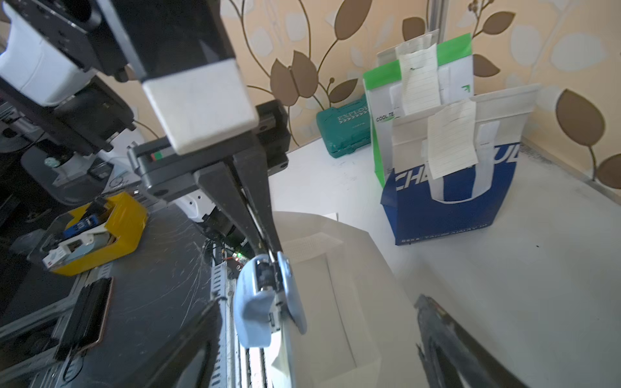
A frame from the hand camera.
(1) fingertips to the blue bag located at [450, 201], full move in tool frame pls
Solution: 23.6 centimetres right / 10.1 centimetres down / 27.5 centimetres forward
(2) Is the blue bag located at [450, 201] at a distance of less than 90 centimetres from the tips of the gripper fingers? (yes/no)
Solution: yes
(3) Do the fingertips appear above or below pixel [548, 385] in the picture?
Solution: above
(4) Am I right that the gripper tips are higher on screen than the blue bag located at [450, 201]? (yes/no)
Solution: no
